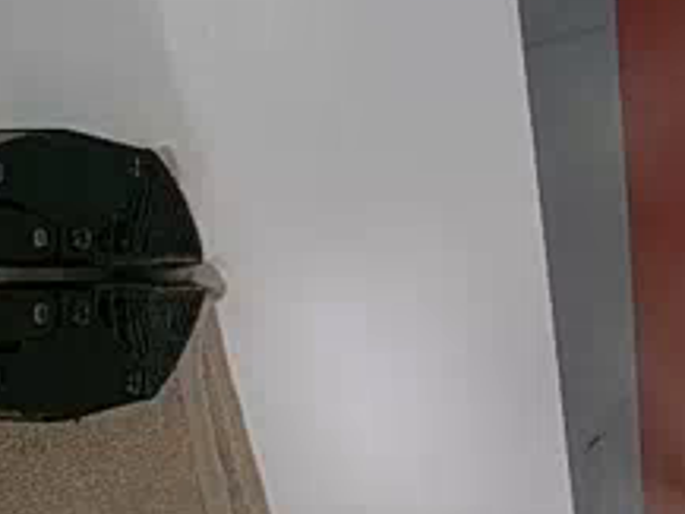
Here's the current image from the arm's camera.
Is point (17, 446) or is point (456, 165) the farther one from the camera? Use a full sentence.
In terms of distance to the camera, between point (17, 446) and point (456, 165) the larger belongs to point (456, 165).

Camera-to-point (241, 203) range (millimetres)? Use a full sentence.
Point (241, 203) has a depth from the camera of 264 millimetres.

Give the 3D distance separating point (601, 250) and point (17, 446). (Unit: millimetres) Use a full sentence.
Going straight from point (601, 250) to point (17, 446) covers 1949 millimetres.

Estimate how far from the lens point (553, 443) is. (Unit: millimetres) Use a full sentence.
The range from the camera to point (553, 443) is 427 millimetres.

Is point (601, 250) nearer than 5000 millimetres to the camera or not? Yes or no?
Yes

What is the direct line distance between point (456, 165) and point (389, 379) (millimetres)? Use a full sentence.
Going straight from point (456, 165) to point (389, 379) covers 110 millimetres.

